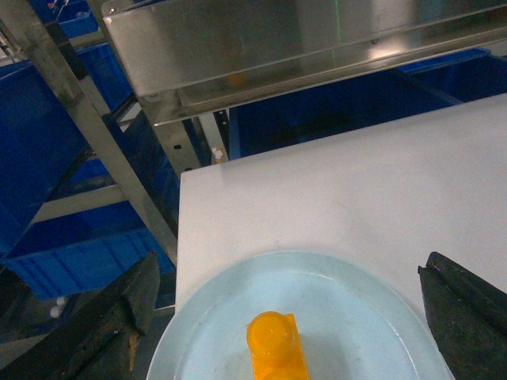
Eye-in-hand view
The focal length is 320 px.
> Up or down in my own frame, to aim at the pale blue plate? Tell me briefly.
Go down to aim at the pale blue plate.
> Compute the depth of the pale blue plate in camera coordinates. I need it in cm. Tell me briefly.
Maybe 21.8 centimetres.
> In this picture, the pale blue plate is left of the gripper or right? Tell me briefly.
Right, no doubt.
